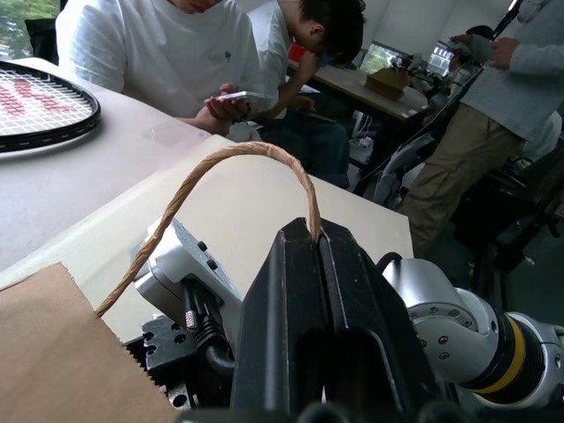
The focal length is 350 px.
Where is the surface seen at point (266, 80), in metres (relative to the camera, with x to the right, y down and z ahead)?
(-0.044, -0.374, 1.002)

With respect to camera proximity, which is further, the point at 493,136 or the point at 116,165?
the point at 493,136

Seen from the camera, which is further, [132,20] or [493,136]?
[493,136]

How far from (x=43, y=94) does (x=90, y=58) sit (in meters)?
0.24

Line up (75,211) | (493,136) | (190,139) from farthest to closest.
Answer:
(493,136), (190,139), (75,211)

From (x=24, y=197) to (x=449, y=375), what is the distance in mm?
415

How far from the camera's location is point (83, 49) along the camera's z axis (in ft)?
2.33

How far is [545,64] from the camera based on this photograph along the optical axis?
3.325 feet

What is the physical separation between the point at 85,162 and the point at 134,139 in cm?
10.2

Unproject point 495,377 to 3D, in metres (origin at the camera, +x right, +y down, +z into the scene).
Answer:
(0.141, 0.110, 0.228)

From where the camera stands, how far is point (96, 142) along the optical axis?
0.49m

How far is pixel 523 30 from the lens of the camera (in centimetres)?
107.1

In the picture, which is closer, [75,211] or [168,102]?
[75,211]

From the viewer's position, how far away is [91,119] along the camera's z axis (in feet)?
1.63

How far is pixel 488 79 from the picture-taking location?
1188 millimetres

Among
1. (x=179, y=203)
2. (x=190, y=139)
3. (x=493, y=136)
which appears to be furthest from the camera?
(x=493, y=136)

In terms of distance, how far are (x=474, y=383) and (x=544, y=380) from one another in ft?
0.14

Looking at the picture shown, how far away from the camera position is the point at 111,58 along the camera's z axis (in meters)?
0.73

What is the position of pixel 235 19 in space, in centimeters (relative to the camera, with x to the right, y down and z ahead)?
(-11.7, -48.4, 87.4)

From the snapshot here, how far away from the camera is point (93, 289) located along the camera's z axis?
0.954 feet

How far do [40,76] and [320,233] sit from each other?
2.200ft

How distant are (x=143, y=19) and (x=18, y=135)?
0.47 m

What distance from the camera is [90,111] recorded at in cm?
52.9
